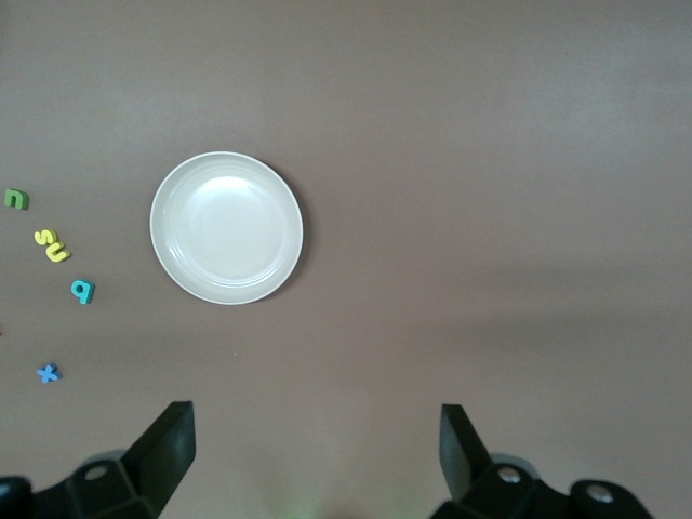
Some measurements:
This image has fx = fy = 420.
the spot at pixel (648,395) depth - 23.2 in.
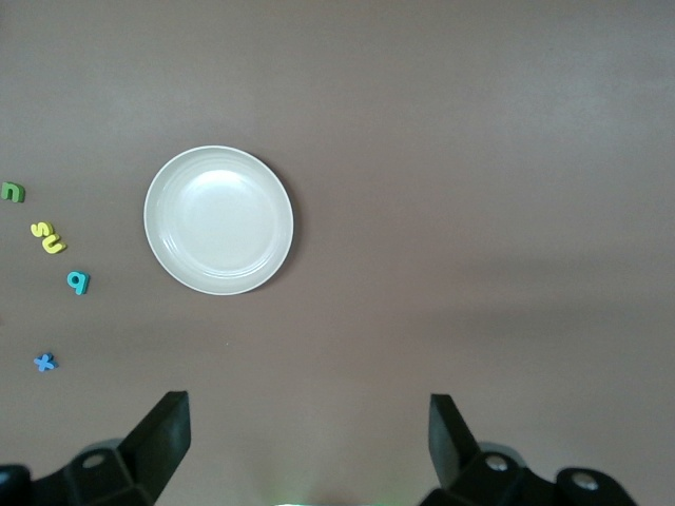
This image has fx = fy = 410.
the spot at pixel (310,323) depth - 23.1 in.
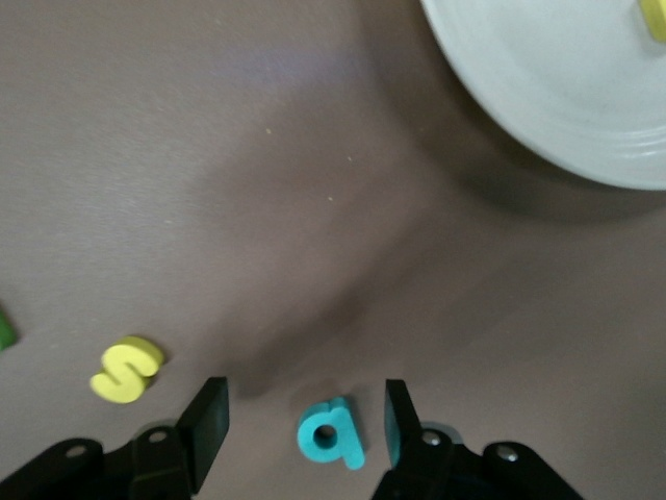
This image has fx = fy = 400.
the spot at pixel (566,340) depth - 7.1 in.
